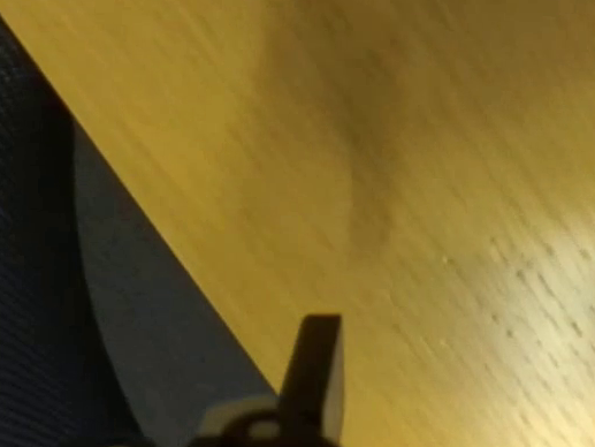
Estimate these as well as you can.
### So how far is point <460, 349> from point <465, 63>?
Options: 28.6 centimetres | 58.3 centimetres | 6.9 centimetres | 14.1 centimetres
6.9 centimetres

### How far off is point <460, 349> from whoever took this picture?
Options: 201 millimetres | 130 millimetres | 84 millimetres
201 millimetres

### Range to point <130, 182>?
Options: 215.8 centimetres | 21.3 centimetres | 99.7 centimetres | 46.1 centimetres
21.3 centimetres

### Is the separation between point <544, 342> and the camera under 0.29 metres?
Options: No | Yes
Yes

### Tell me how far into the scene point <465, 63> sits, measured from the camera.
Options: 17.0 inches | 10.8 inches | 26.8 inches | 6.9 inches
6.9 inches

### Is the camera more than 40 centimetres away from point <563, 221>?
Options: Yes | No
No

